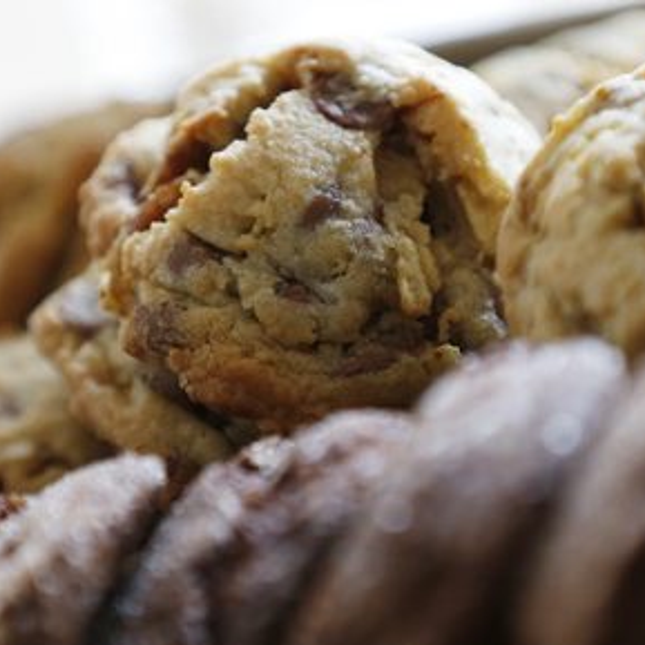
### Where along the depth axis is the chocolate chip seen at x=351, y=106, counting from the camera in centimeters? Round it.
39 cm

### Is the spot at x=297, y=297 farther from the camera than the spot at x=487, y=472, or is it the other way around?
the spot at x=297, y=297

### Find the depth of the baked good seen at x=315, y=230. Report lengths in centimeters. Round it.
38 cm

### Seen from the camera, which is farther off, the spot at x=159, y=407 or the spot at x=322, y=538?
the spot at x=159, y=407

